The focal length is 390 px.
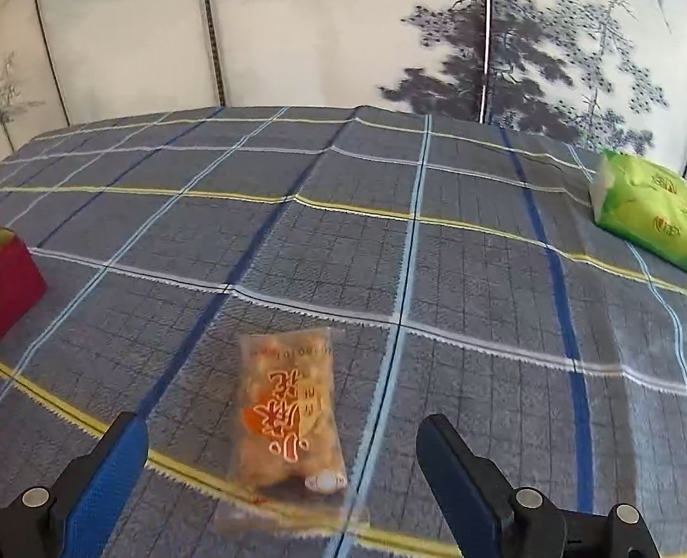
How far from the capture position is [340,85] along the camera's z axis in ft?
2.11

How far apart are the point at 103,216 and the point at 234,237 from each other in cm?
14.7

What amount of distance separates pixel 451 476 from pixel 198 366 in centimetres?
14.1

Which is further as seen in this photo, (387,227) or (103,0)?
(103,0)

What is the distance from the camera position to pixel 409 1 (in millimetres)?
511

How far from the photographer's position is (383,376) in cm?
18.2

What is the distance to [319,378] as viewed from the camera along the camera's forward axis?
0.515 feet

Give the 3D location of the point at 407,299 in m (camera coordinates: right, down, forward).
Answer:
(0.037, 0.011, 0.221)

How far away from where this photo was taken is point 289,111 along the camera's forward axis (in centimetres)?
51.6

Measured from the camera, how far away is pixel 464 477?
78 mm

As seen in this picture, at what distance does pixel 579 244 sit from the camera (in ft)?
0.90

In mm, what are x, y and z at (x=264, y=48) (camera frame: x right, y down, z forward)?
(-128, -431, 621)

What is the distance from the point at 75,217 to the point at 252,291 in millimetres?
227

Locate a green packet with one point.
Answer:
(655, 212)

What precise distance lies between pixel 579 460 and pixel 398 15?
0.64m

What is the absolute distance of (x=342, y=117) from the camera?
0.48 metres

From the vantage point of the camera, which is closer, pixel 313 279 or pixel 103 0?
pixel 313 279

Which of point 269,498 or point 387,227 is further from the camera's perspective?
point 387,227
